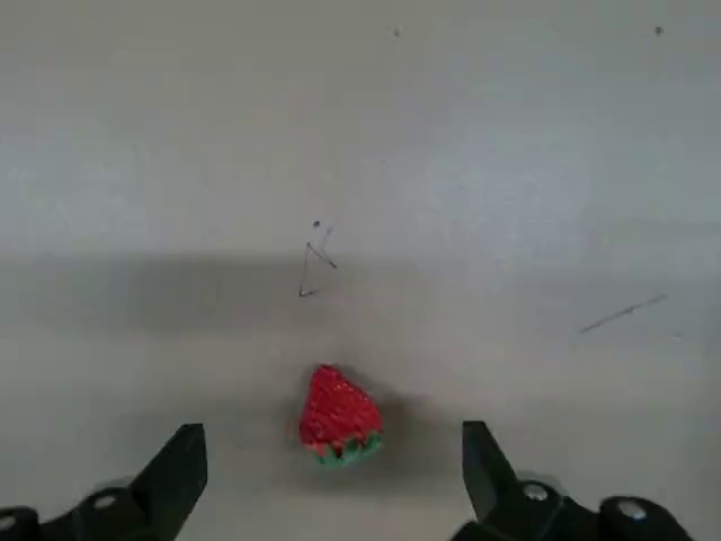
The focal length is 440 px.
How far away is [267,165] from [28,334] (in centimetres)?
12.3

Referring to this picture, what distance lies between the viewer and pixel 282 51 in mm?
174

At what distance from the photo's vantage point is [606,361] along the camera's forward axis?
0.181 metres

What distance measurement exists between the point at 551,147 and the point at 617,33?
2.04 inches

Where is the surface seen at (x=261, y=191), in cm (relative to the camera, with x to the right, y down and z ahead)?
(-4.1, -3.3, 17.7)

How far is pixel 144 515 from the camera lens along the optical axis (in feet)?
0.343

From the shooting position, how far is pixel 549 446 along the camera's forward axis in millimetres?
183

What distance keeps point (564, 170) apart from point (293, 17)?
12.6 centimetres

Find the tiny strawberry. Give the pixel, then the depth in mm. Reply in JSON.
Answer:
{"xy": [338, 416], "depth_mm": 162}

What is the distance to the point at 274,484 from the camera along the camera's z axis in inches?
7.27

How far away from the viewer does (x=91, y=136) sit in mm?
176

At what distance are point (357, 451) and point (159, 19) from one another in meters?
0.185

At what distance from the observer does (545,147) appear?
0.577ft

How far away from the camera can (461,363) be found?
7.14 inches

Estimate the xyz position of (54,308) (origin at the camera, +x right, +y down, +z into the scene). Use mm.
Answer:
(-128, 15, 180)
